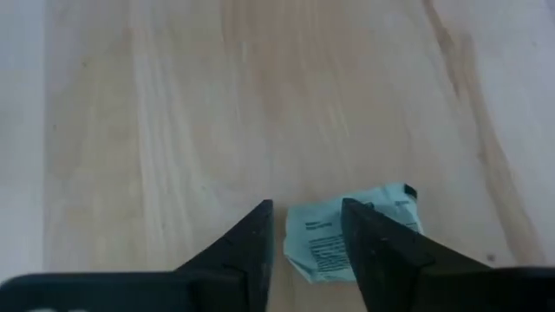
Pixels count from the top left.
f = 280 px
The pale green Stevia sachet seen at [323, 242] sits 1.4 cm from the gripper's fingertips.
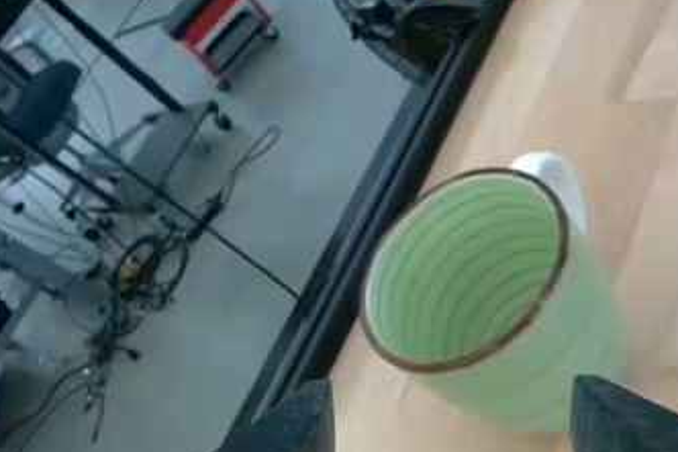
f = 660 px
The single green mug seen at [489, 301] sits 19.6 cm from the gripper's fingertips.
